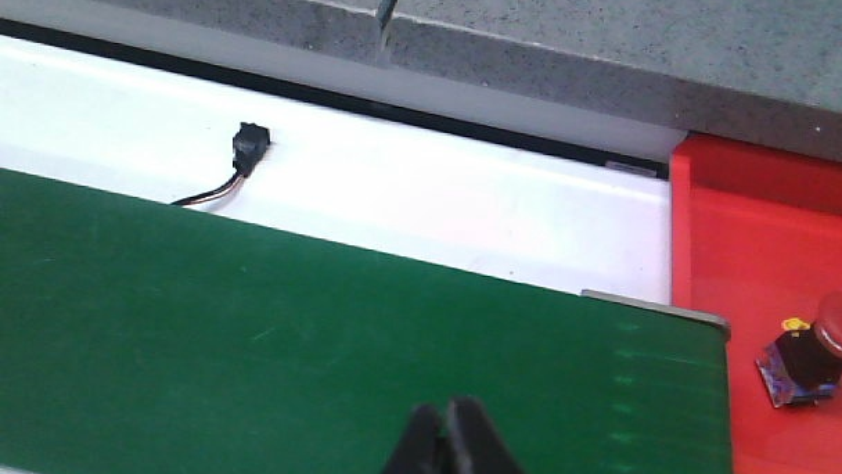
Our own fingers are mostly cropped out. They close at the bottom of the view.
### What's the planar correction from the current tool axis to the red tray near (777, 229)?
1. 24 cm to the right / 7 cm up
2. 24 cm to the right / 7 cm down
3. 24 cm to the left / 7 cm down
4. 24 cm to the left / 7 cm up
2.

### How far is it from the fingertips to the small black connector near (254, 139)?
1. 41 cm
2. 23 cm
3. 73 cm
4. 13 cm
1.

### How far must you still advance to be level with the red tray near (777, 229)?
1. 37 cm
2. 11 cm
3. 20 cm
1.

